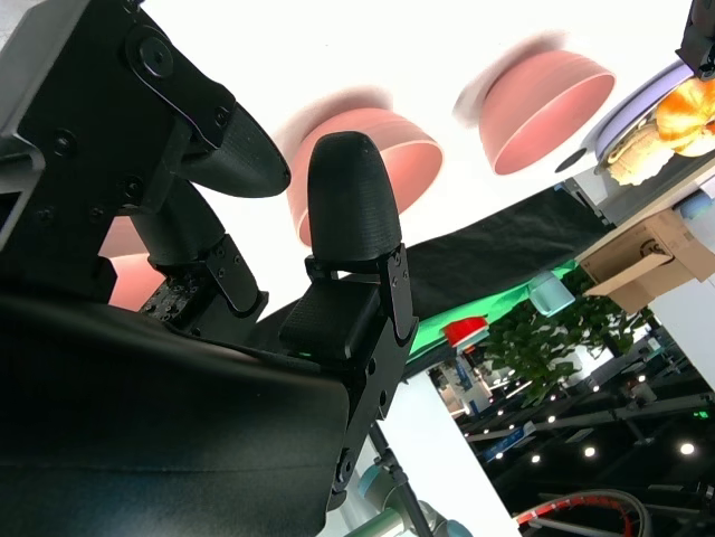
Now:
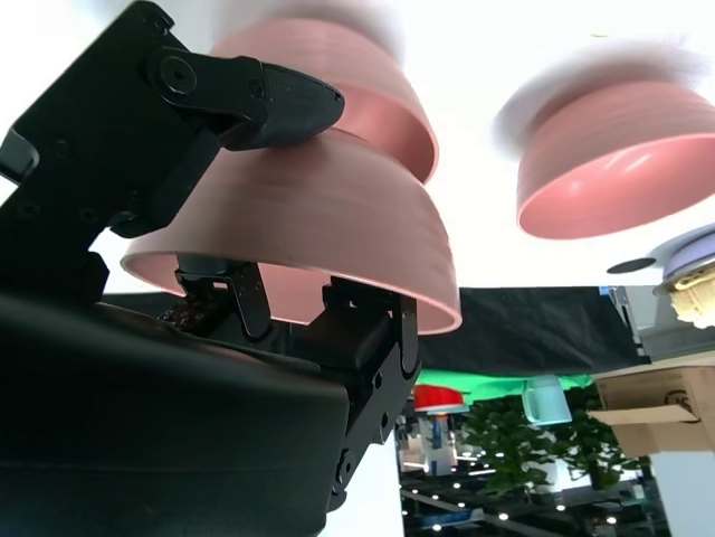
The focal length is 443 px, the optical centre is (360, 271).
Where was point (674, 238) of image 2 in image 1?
[593, 129]
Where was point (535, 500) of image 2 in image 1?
[572, 392]
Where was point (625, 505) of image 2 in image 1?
[647, 360]
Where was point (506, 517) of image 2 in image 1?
[554, 418]
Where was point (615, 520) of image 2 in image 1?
[644, 377]
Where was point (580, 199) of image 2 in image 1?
[524, 136]
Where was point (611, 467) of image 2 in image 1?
[622, 332]
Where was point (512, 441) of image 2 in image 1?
[531, 349]
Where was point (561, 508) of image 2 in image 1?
[596, 389]
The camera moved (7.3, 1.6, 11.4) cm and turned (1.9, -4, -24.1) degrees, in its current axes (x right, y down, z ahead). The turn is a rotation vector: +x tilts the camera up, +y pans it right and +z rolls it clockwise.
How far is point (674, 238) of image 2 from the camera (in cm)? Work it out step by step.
Match in image 1: (593, 129)
Lens distortion: small
Corrected for the turn = (593, 129) rotated by (-1.9, 4, 24.1) degrees = (668, 256)
Disparity in y = 256 - 238 = 18 px
Pixels from centre = 256 - 271 = -15 px
Depth = (focal length * move down - pixels from centre * move ahead) / disparity = (443 * 1.6 - (-15) * 11.4) / 18 = (708.8 - (-171)) / 18 = 879.8 / 18 = 48.9 cm
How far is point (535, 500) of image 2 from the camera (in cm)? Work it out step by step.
Match in image 1: (572, 392)
Lens distortion: small
Corrected for the turn = (572, 392) rotated by (-1.9, 4, 24.1) degrees = (538, 498)
Disparity in x = 538 - 535 = 3 px, too small to triangulate
Depth by eye ≈ 479.5 cm
